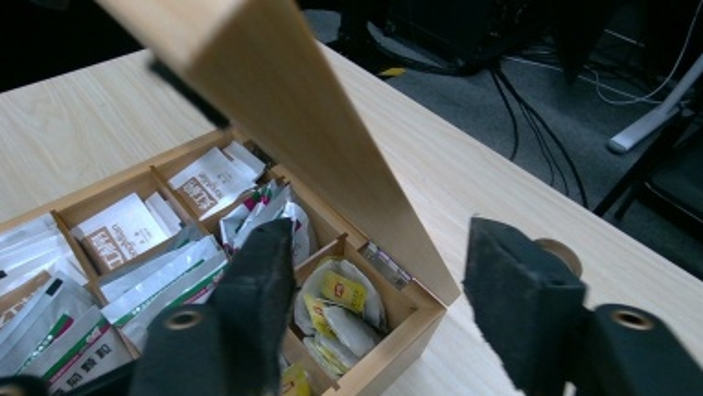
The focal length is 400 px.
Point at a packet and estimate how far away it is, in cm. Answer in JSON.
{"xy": [59, 302], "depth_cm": 21.5}
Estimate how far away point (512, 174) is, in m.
0.431
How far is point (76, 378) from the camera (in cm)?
20.9
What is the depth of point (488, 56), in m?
1.677
